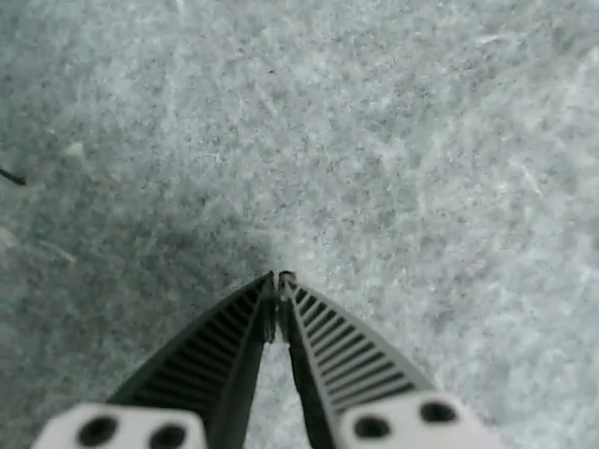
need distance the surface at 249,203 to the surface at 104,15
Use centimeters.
7.6 centimeters

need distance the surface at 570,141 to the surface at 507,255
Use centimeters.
4.4 centimeters

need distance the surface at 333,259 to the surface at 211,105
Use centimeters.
6.1 centimeters

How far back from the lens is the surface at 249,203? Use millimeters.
130 millimeters

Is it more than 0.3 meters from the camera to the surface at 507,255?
No

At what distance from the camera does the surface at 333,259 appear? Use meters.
0.129 meters

